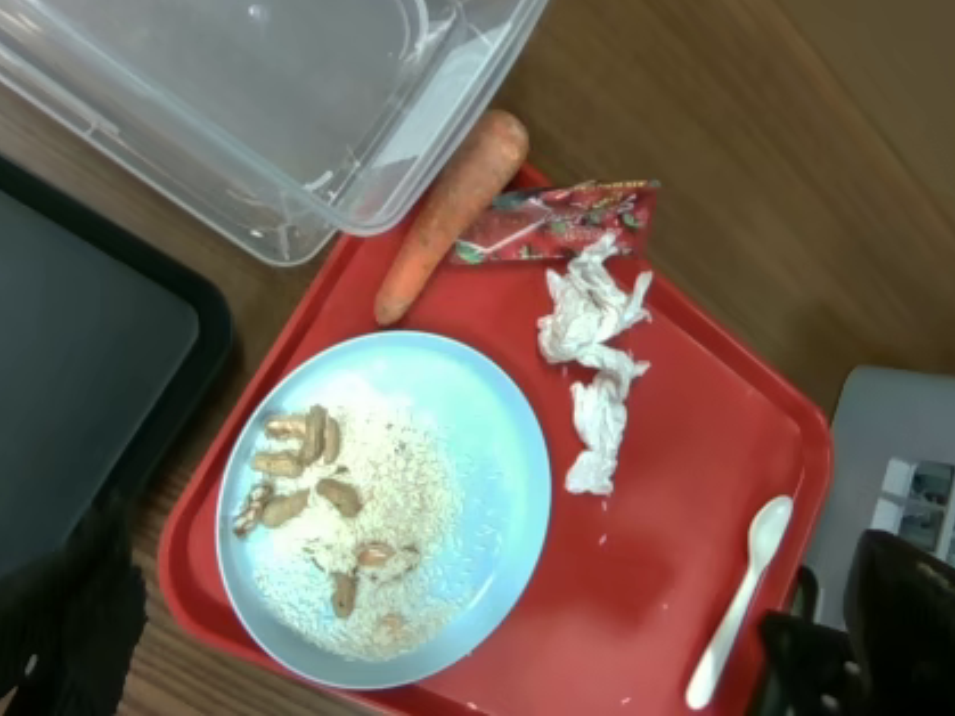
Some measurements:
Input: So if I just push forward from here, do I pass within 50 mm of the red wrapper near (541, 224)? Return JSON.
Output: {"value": false}
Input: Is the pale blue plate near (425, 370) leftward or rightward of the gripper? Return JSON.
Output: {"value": "left"}
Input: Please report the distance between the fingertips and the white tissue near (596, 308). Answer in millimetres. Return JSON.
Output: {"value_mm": 360}
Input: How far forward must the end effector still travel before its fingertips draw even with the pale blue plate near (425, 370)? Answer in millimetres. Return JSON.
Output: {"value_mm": 278}
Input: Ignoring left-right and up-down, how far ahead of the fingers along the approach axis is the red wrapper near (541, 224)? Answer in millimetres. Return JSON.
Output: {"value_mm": 342}
